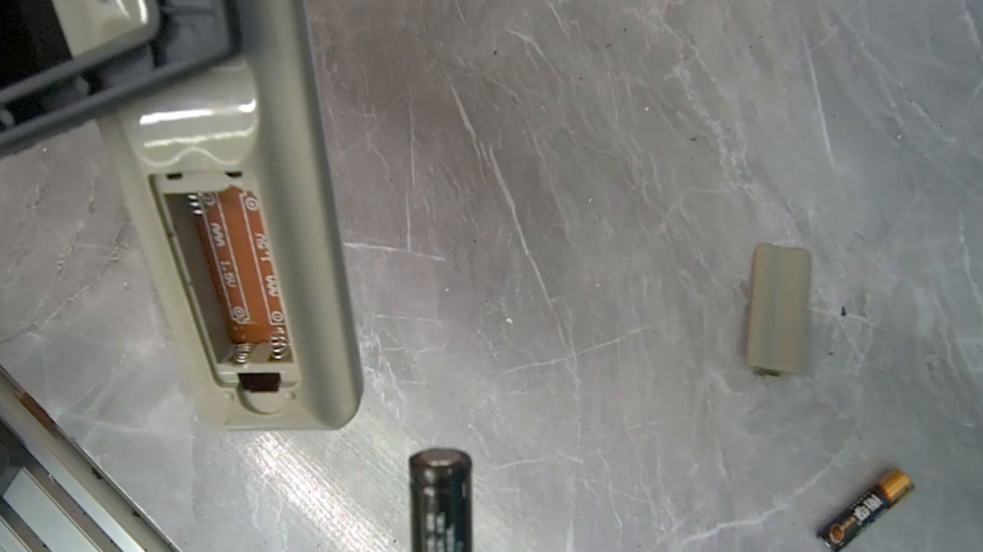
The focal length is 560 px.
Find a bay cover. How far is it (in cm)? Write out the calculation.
Pixel: (780, 311)
Opposite edges: (773, 376), (783, 247)
Apparent size = sqrt((783 - 773)^2 + (376 - 247)^2) = 129 px
True size: about 5.8 cm
Distance from the camera = focal length * true size / apparent size = 560 * 5.8 / 129 = 25.2 cm
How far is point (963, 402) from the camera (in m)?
0.245
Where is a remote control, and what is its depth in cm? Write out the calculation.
Pixel: (199, 141)
Opposite edges: (117, 177), (325, 143)
Apparent size = sqrt((325 - 117)^2 + (177 - 143)^2) = 211 px
True size: about 4.8 cm
Distance from the camera = focal length * true size / apparent size = 560 * 4.8 / 211 = 12.7 cm
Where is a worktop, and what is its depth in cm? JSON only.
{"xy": [805, 75], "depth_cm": 27.3}
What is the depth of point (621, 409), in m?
0.271
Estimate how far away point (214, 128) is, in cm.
11.8
